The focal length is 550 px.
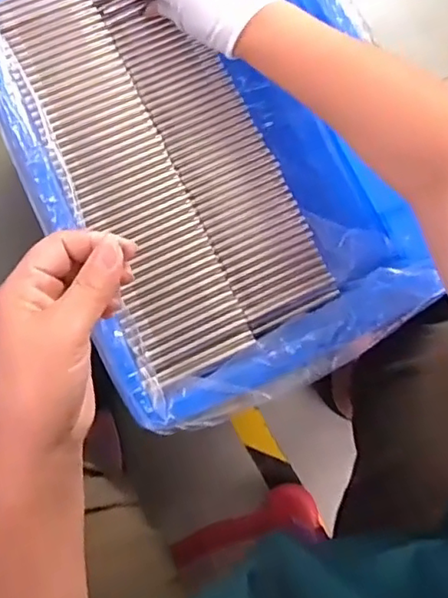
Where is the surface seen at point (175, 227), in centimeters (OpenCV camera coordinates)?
(-4.4, -6.4, 47.1)

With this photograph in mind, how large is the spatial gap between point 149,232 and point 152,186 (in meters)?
0.041

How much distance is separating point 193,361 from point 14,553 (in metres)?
0.198

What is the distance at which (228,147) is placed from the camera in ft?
1.713

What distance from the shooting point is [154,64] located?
19.72 inches

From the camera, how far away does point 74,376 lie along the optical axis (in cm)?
29.0

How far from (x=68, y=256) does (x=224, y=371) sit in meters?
0.183

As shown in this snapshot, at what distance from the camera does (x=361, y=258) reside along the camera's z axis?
0.571m

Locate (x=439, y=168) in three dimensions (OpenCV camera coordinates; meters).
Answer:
(0.138, -0.090, 0.376)

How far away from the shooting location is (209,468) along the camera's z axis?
91.5 centimetres

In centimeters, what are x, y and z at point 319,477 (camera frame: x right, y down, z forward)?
(11.9, 22.7, 87.0)

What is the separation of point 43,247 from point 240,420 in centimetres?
61.3

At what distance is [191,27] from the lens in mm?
450

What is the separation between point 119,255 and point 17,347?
0.235 feet

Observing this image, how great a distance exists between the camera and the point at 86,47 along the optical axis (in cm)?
44.9

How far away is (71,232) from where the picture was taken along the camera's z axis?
1.025 feet

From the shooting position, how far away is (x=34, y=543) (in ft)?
1.031

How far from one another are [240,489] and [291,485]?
10.2 cm
